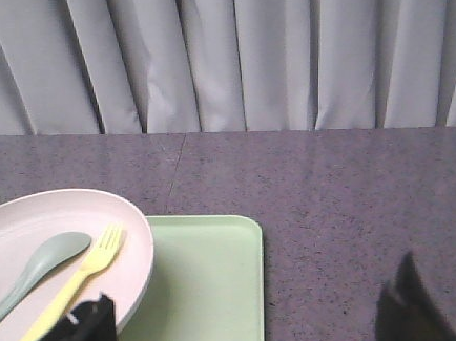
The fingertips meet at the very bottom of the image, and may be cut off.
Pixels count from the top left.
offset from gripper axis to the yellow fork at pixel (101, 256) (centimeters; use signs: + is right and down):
[-12.3, 15.1]
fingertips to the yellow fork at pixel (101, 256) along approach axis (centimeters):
32.5
